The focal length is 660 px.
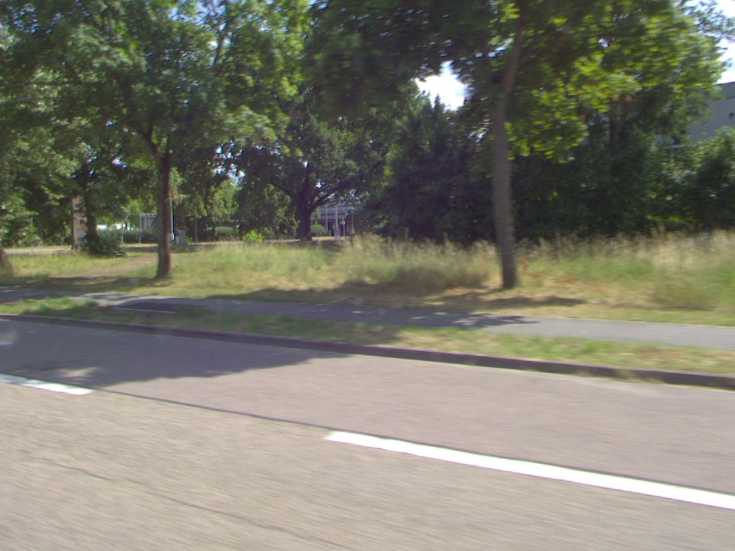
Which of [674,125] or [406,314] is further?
[674,125]

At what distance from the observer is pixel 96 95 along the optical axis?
17469mm

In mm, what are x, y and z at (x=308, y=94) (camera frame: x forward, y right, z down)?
(12100, -1106, -3247)

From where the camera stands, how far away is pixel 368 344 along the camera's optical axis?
29.9ft

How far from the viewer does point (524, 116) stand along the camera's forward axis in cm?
1457

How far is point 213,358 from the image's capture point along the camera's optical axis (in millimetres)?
8686

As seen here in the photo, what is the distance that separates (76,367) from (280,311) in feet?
16.4

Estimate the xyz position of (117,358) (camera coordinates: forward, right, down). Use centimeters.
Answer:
(864, -332, 107)

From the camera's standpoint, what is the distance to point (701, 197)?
2631 centimetres

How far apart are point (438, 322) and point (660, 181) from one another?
20516 mm

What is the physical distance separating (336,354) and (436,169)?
2106 centimetres

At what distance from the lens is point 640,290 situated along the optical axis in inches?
572

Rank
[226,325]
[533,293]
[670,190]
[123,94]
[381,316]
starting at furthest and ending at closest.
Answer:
[670,190]
[123,94]
[533,293]
[381,316]
[226,325]

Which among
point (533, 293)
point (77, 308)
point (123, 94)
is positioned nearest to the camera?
point (77, 308)

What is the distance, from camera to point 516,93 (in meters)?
15.3

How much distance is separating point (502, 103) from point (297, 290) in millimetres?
6334

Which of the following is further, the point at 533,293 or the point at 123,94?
the point at 123,94

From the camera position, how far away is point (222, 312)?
40.4ft

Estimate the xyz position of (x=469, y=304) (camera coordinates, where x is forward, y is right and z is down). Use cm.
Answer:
(1307, 197, 54)

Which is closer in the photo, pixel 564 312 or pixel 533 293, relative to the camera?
pixel 564 312

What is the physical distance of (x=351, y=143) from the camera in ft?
160

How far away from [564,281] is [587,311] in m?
4.68

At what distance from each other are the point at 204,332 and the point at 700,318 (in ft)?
26.2
